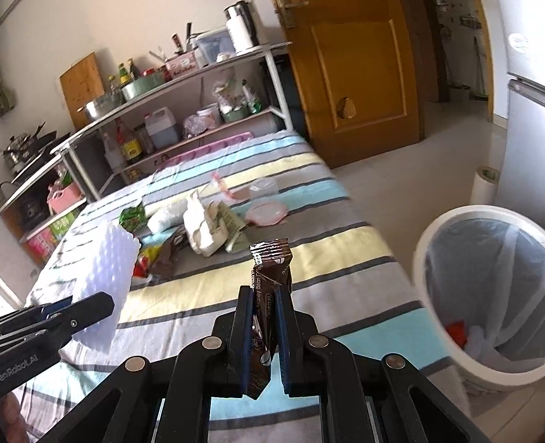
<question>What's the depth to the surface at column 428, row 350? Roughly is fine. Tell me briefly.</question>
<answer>In camera coordinates, the surface at column 428, row 350 has a depth of 5 inches.</answer>
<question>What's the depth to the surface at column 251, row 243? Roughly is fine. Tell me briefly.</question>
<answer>In camera coordinates, the surface at column 251, row 243 has a depth of 10 inches.</answer>
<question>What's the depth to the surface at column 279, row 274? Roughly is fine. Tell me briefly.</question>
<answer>In camera coordinates, the surface at column 279, row 274 has a depth of 5 inches.</answer>
